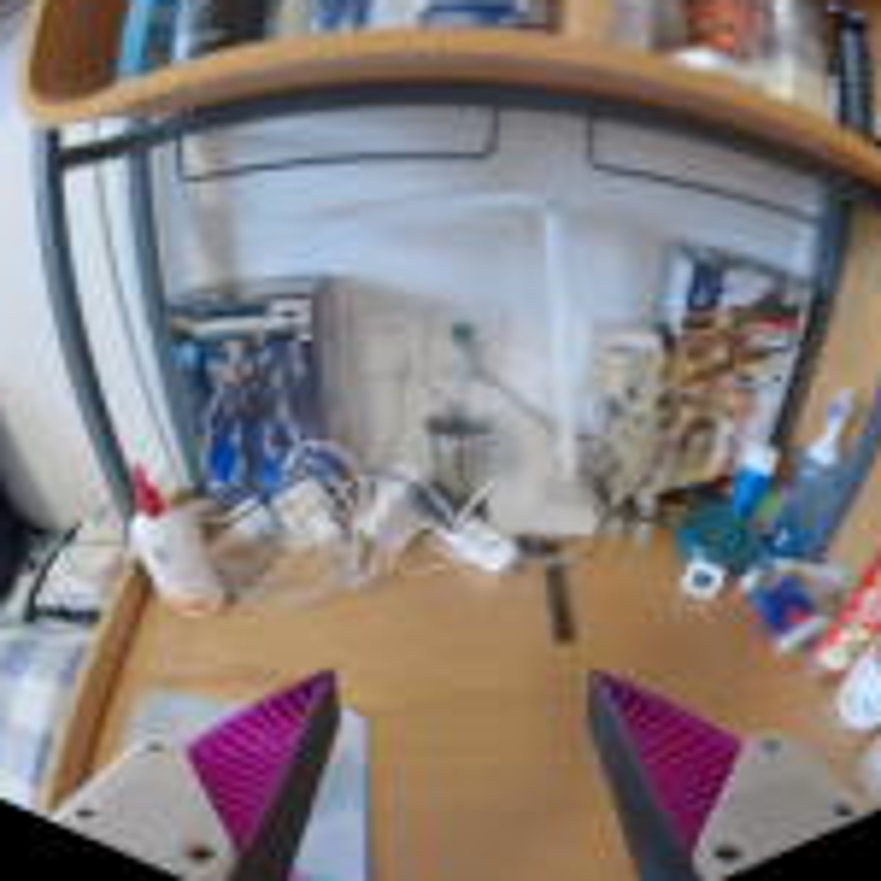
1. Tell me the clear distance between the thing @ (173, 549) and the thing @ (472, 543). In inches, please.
10.3
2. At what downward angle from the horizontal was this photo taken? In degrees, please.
34
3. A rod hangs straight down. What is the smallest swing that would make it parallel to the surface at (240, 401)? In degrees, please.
0
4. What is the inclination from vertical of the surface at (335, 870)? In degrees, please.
89
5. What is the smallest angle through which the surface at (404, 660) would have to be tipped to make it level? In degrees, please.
0
